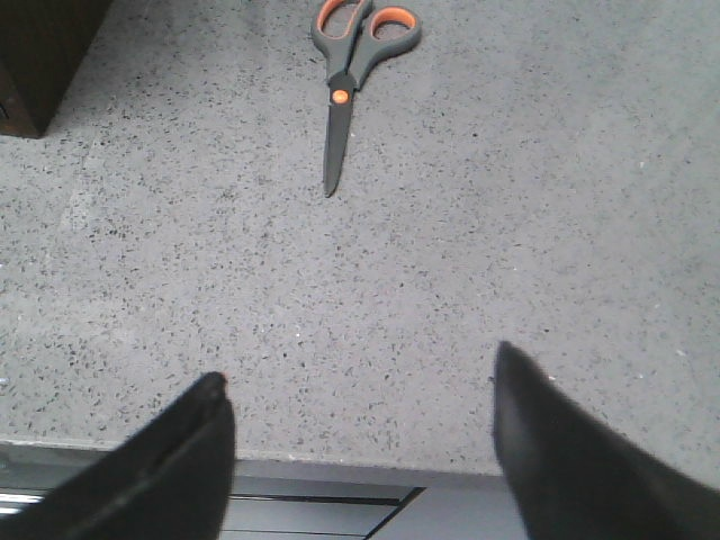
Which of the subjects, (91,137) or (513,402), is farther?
(91,137)

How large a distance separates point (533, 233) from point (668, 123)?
0.159 meters

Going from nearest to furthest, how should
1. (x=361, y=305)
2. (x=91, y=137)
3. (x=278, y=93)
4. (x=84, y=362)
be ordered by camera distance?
(x=84, y=362), (x=361, y=305), (x=91, y=137), (x=278, y=93)

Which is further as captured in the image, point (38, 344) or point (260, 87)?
point (260, 87)

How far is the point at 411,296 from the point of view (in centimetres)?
30.1

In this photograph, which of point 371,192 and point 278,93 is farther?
point 278,93

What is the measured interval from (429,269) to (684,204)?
0.598 feet

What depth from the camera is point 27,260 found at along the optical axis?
11.21 inches

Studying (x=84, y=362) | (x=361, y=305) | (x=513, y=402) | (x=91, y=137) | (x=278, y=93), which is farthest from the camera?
(x=278, y=93)

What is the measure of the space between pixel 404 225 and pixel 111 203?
0.541 ft

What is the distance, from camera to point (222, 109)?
0.357 m

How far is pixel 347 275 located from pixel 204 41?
8.21 inches

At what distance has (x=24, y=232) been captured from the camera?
29.3 centimetres

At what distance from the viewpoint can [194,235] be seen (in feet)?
0.999

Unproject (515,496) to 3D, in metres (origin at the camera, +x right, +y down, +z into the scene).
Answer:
(0.030, 0.045, 0.105)

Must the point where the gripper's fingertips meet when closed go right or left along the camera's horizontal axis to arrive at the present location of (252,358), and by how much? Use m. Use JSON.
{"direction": "left", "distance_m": 0.054}

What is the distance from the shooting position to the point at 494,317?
0.984 feet

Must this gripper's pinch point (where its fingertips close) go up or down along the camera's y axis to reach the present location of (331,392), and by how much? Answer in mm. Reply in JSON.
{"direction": "down", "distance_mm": 33}

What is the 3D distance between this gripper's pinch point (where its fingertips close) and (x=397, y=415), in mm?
156

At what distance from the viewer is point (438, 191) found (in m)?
0.342

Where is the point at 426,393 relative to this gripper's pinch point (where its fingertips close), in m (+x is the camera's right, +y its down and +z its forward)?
(0.032, 0.035, 0.157)

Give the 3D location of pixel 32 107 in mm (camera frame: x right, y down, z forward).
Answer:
(-181, -83, 312)

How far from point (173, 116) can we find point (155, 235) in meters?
0.090

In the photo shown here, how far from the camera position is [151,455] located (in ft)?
0.267

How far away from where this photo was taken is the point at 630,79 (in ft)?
1.392

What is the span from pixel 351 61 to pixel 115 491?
1.181 ft

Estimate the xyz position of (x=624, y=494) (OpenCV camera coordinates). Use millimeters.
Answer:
(33, 29, 68)
